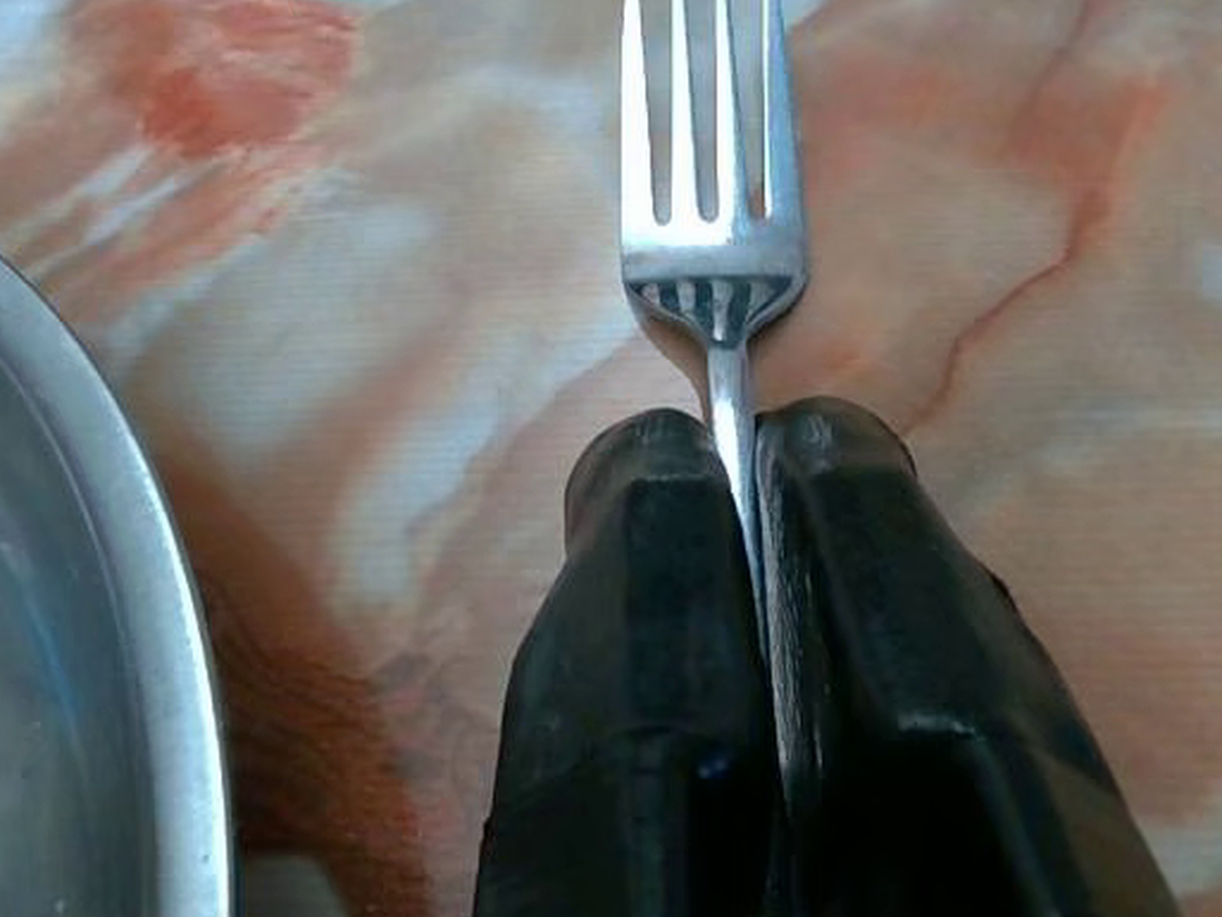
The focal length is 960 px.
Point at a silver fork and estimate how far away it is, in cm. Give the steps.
Position in the image: (718, 275)
Opposite edges: (625, 285), (803, 285)
Span in the image = 803 − 625 = 178 px
Actual span ≈ 2.3 cm
Distance = focal length × actual span / span in the image = 960 × 2.3 / 178 = 12.4 cm
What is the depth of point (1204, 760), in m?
0.09
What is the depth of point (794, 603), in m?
0.09
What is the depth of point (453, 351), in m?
0.12
